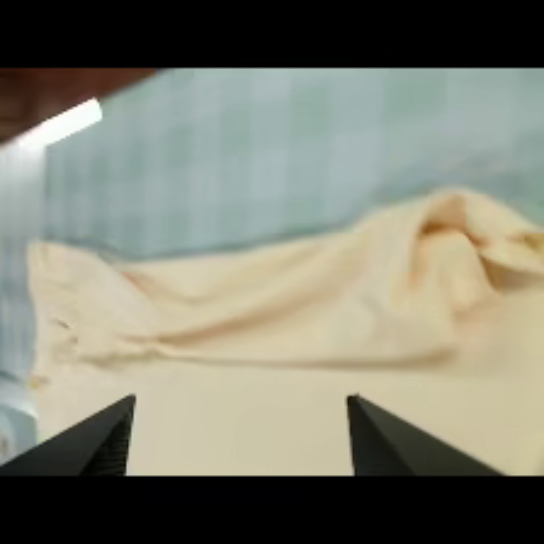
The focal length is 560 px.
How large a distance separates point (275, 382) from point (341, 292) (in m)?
0.091

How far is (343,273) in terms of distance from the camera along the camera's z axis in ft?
1.157

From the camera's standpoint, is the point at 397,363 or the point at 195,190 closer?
the point at 397,363

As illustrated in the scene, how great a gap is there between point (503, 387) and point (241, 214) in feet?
0.732

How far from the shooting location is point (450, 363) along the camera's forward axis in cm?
30.4

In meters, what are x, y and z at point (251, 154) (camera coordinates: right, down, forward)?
(0.011, -0.110, 0.413)

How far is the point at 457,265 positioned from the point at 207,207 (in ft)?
0.722

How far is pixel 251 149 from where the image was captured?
1.355ft

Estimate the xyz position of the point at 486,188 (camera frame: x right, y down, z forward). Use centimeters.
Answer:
(12.6, -5.7, 28.1)

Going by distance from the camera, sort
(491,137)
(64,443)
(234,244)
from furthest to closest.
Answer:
(234,244) > (491,137) > (64,443)

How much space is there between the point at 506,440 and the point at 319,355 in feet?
0.412

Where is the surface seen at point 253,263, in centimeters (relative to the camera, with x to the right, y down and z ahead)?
(1.3, -2.9, 41.4)

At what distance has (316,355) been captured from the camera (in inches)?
14.74

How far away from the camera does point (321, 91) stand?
1.191ft

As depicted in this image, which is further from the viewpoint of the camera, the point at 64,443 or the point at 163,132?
the point at 163,132

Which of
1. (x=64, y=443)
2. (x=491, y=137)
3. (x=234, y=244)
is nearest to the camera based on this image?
(x=64, y=443)

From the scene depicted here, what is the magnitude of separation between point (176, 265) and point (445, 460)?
1.226 feet

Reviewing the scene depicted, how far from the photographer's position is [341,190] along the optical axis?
35.0 cm

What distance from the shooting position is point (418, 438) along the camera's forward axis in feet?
0.510

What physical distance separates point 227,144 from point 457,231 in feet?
0.667

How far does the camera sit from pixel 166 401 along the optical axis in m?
0.520

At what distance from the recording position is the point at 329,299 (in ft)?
1.198
